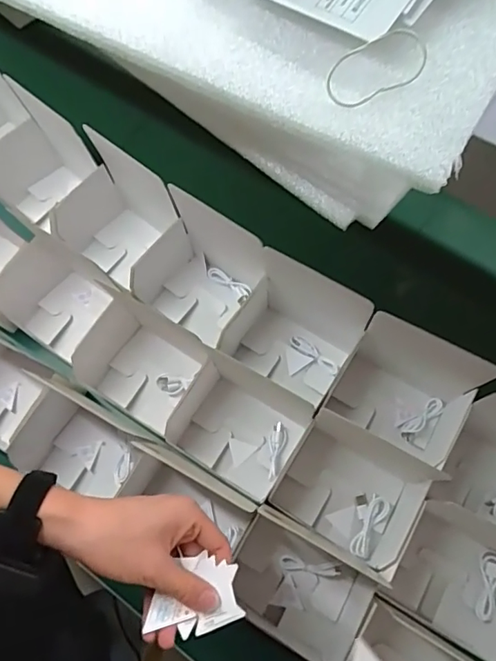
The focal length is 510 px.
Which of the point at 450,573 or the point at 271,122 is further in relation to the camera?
the point at 450,573

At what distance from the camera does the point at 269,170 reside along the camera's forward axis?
0.963 ft

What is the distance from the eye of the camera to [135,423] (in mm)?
671

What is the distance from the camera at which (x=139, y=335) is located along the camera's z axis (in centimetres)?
75.3

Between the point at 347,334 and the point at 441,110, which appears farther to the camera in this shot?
the point at 347,334

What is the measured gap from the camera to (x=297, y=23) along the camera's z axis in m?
0.251

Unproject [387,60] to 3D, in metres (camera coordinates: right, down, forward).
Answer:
(0.065, -0.125, 0.238)

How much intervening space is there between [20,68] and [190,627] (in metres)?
1.072

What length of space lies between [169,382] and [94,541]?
1.075 feet

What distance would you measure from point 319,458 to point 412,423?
13.1 cm

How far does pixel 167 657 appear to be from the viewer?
1254 mm

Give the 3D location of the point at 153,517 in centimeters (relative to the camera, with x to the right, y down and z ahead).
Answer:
(-7.6, 14.9, 41.1)

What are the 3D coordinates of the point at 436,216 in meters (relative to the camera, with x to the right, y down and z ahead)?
(0.331, -0.201, 0.905)

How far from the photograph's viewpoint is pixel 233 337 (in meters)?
0.672

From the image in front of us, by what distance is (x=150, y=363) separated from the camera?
0.732 meters

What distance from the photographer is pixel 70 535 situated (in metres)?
0.383

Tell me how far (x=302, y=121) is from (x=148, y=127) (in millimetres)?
872

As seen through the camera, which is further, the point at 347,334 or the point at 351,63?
the point at 347,334

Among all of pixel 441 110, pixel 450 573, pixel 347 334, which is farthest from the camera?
pixel 347 334

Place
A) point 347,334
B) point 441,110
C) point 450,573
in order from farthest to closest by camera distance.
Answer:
point 347,334, point 450,573, point 441,110

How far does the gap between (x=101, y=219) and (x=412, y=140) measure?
0.699 meters

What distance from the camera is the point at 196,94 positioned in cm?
26.4

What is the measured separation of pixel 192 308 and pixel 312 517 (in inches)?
13.05
